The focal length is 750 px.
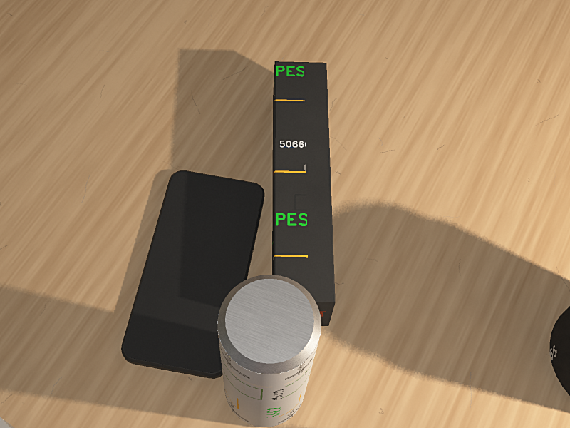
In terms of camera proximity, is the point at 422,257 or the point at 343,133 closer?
the point at 422,257

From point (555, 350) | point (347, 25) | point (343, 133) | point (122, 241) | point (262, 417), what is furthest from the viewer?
point (347, 25)

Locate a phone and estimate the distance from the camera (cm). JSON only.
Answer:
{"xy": [192, 272], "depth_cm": 52.7}

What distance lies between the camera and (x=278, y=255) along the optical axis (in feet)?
1.617

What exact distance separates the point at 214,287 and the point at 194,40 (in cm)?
22.6

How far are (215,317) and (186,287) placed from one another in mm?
30

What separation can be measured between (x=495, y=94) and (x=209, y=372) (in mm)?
325

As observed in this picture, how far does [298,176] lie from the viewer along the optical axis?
0.521m

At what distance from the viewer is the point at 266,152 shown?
0.585 metres

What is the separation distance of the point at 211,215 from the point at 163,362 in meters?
0.113

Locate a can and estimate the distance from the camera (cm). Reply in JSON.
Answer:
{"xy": [267, 347], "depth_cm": 37.4}

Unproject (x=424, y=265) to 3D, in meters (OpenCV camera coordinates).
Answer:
(0.101, 0.037, 0.546)

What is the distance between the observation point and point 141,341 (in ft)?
1.649

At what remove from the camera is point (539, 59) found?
2.095 ft

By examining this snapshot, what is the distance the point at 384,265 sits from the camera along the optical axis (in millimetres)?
545

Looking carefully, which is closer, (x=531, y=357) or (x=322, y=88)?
(x=531, y=357)

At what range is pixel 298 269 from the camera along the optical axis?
48.9 centimetres

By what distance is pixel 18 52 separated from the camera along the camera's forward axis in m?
0.619

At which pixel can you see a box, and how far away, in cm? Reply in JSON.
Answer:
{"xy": [303, 182], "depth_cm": 51.9}

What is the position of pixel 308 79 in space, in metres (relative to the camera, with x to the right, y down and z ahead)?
(0.017, -0.100, 0.560)
